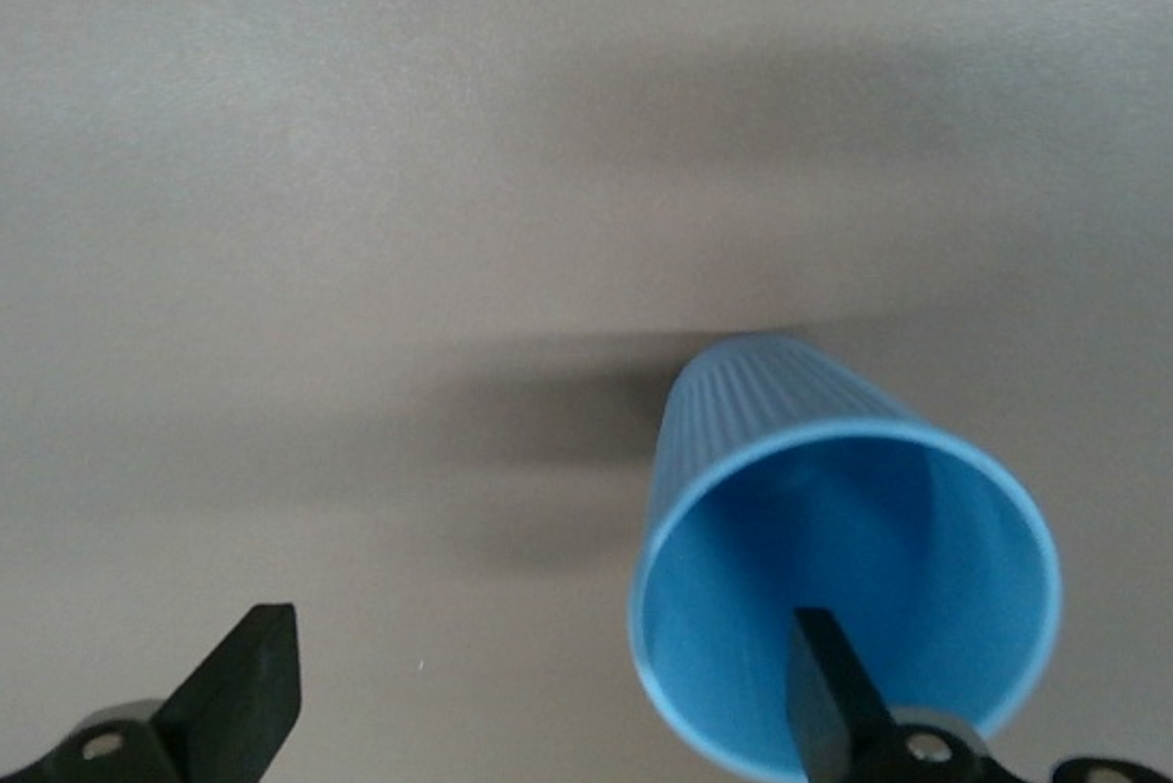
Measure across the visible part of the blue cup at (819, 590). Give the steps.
Real span ~ 7.8 cm
Endpoints: (716, 760), (923, 421)
Span in the image = sqrt((923 - 716)**2 + (760 - 421)**2) = 397 px
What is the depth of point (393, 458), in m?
0.258
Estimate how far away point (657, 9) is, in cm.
22.1
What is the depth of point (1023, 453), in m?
0.258
